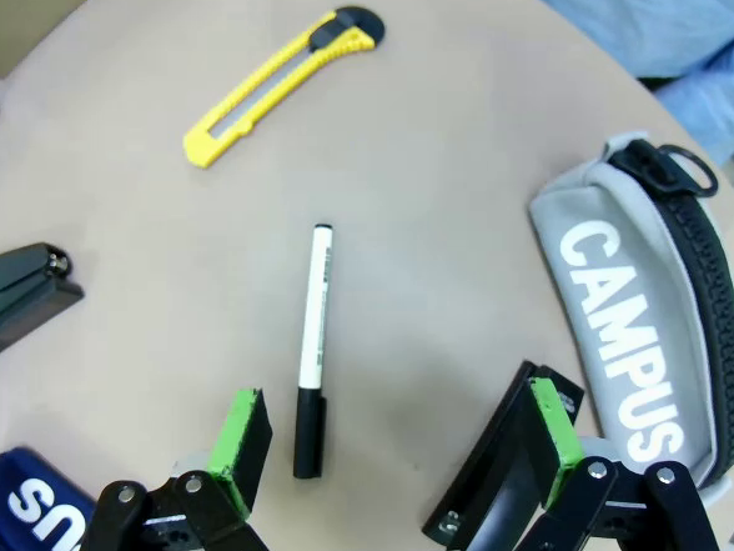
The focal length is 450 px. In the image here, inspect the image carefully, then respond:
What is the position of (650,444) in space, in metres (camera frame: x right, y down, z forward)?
(0.172, 0.101, 0.225)

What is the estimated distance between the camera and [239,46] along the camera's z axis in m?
0.259

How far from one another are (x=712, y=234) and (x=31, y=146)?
40.3cm

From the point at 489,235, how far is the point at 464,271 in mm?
28

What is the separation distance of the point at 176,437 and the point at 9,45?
11.21 inches

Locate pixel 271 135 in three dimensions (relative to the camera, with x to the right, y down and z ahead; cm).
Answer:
(-5.6, -8.2, 25.6)

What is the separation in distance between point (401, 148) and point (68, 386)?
24.7 cm

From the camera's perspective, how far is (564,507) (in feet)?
0.257

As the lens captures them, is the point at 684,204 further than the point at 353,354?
No

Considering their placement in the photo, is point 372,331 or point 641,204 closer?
point 641,204

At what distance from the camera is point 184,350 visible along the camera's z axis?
237mm

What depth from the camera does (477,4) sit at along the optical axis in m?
0.283

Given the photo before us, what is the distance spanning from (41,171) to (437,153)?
0.254 meters

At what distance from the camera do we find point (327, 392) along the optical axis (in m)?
0.243

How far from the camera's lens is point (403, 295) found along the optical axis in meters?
0.254

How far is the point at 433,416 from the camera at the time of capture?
0.816 feet

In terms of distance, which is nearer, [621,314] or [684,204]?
[684,204]

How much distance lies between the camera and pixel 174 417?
0.232 m

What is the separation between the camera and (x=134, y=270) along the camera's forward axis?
0.781ft

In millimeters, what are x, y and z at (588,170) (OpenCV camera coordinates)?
(116, -55, 215)

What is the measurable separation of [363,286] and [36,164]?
22.9 centimetres
